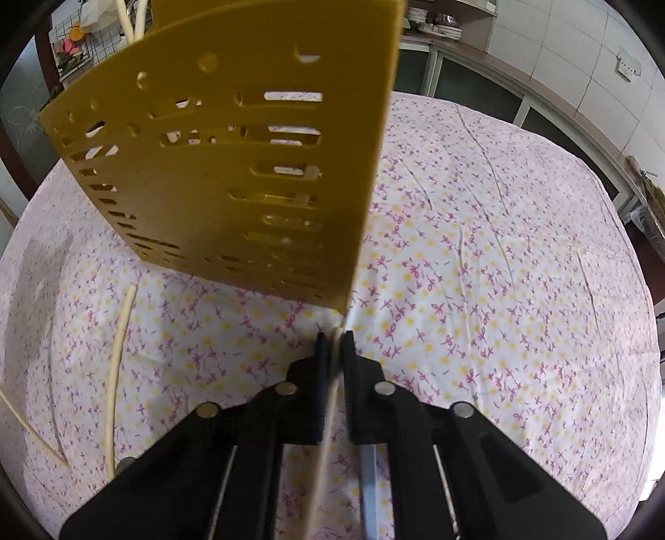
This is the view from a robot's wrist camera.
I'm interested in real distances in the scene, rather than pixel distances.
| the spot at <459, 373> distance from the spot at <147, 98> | 17.2 centimetres. |
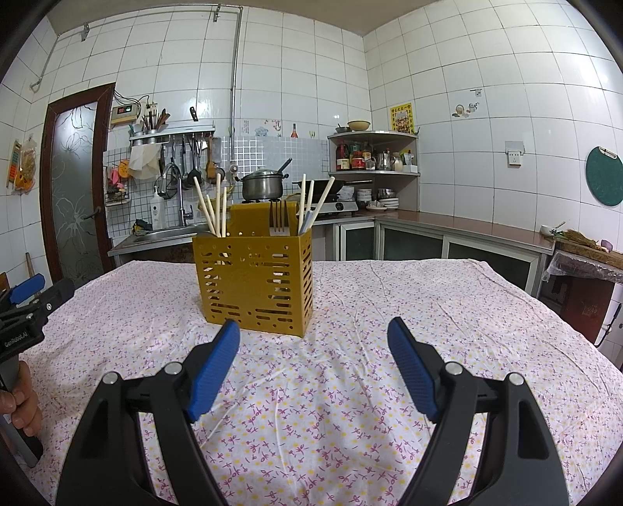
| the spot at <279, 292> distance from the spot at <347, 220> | 119.0 centimetres. |
